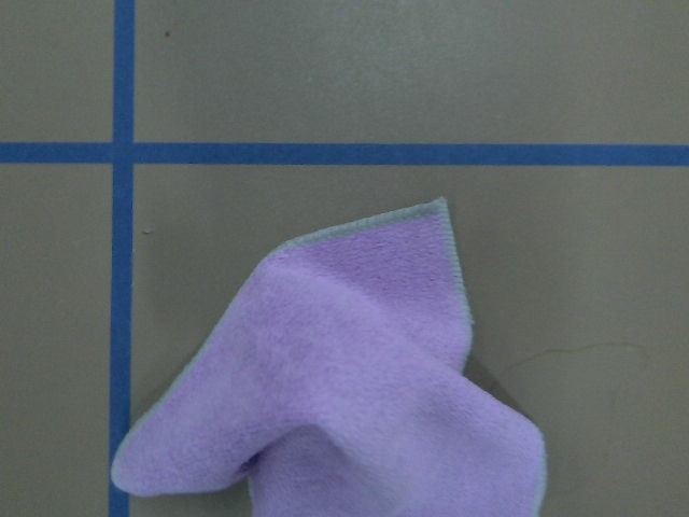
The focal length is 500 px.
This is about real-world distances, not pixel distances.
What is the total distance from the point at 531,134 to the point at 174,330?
19.4 cm

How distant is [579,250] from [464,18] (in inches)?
4.85

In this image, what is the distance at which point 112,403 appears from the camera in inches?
9.36

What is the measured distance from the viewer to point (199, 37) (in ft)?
0.778

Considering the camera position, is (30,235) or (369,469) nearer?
(369,469)

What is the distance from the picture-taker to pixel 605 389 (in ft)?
0.780

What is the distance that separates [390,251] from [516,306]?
6.6cm

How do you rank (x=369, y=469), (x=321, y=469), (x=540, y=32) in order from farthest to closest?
(x=540, y=32)
(x=321, y=469)
(x=369, y=469)

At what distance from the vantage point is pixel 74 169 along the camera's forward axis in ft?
0.778

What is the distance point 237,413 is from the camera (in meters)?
0.183

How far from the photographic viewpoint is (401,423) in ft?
0.579

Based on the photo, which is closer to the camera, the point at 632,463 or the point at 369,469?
the point at 369,469

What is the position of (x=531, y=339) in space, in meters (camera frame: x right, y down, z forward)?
(0.089, 0.040, 0.238)

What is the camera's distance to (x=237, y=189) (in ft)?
0.779

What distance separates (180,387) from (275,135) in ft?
0.405

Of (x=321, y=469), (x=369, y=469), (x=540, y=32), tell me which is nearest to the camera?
(x=369, y=469)

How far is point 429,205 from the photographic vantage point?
0.771 feet

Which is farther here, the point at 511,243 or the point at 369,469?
the point at 511,243

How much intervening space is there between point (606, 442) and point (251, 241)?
0.195 m

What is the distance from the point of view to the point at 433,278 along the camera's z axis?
23.5 cm

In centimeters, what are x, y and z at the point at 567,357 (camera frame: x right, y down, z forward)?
(10.6, 4.8, 23.8)

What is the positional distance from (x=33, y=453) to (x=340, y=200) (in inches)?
7.50

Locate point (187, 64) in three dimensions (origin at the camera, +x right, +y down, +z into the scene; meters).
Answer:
(-0.075, -0.092, 0.237)
